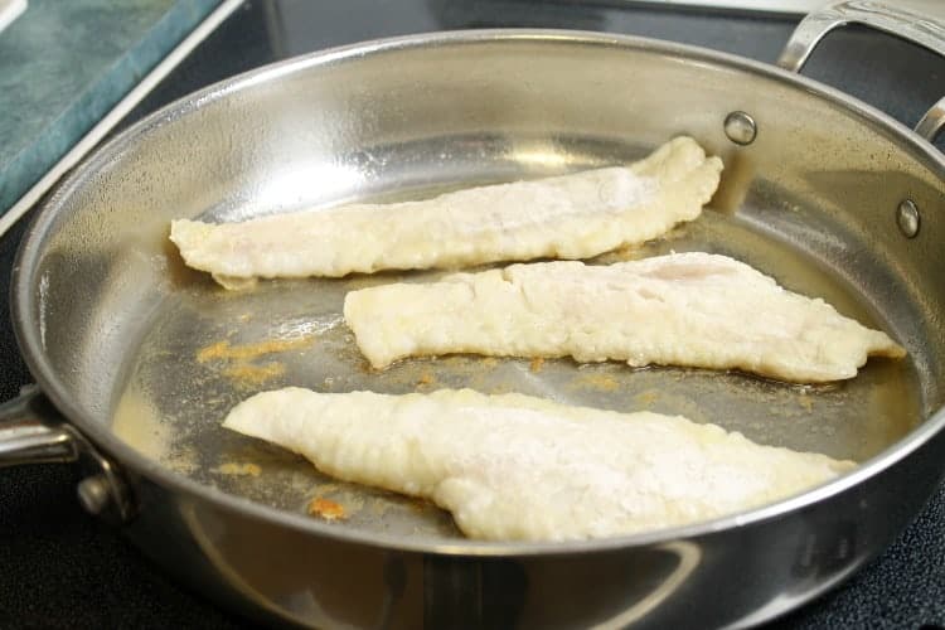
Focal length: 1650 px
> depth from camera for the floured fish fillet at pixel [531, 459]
52.0 cm
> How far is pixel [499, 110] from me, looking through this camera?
70.6 cm
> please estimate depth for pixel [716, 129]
67.9 cm
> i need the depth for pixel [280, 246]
63.6 cm
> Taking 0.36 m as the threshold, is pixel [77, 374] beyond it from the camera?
yes
